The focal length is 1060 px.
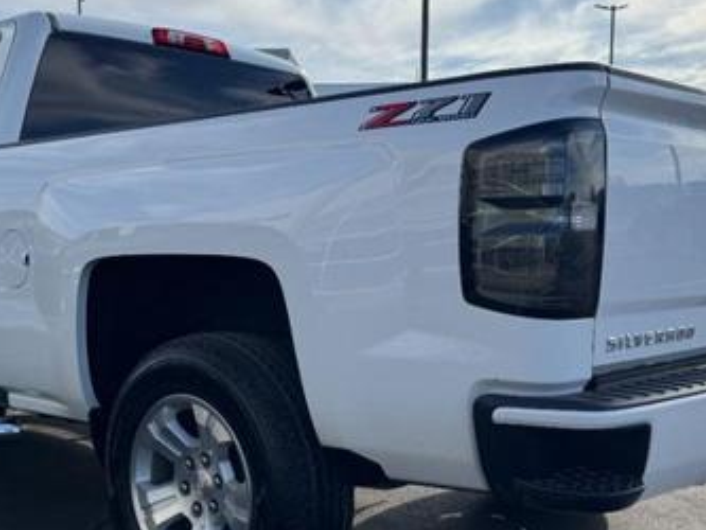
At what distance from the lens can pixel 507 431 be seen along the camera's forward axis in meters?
2.60

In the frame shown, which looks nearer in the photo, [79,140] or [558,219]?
[558,219]

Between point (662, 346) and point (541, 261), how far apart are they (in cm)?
61

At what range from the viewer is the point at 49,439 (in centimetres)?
618

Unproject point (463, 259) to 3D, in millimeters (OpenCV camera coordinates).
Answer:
(276, -13, 2673)

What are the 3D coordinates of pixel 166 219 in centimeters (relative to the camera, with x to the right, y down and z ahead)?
(-60, -15, 335)

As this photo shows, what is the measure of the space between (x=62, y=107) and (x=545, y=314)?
8.33 ft

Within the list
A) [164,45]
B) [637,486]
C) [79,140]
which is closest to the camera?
[637,486]

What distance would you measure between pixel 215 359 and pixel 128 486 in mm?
643

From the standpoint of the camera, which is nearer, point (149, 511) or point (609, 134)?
point (609, 134)

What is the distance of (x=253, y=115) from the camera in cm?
317

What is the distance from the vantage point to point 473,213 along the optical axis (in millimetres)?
2668

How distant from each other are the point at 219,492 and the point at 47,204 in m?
1.24

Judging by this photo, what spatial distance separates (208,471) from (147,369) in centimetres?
39

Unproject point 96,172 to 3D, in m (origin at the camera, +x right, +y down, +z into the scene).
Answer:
(-0.88, -0.32, 3.60)

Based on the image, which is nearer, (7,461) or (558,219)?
(558,219)

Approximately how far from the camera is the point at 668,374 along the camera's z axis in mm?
3000

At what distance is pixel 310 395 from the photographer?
3.03 m

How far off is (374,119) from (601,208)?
65cm

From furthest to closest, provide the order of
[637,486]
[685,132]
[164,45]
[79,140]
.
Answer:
[164,45]
[79,140]
[685,132]
[637,486]

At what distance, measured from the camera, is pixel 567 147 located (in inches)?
103

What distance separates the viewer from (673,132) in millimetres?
3013

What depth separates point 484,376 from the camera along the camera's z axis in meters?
2.66
